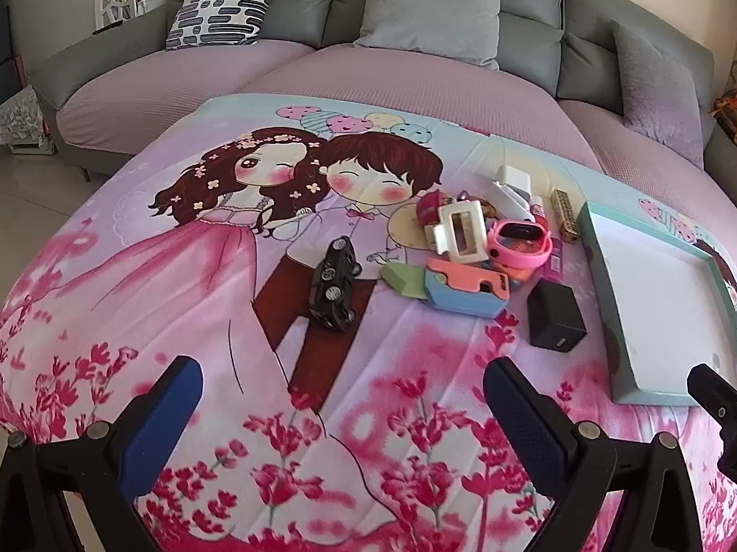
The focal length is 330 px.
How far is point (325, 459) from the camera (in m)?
0.171
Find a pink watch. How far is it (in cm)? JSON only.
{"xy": [533, 237], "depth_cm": 26.9}
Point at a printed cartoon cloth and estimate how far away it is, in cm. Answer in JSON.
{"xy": [331, 462], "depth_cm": 17.0}
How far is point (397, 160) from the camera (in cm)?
37.2
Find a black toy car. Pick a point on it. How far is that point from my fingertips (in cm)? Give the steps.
Where the fingertips would meet: at (340, 351), depth ≈ 13.1 cm
Black toy car: at (337, 271), depth ≈ 23.5 cm
Ahead = object depth - fingertip depth = 23.5 - 13.1 = 10.4 cm
Right of the fingertips ≈ -0.2 cm
Down from the fingertips ≈ -3.0 cm
Straight-line distance = √(ahead² + right² + down²) = √(10.4² + (-0.2)² + (-3.0)²) = 10.8 cm
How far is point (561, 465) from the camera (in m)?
0.056
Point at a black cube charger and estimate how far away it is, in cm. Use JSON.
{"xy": [557, 328], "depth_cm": 20.8}
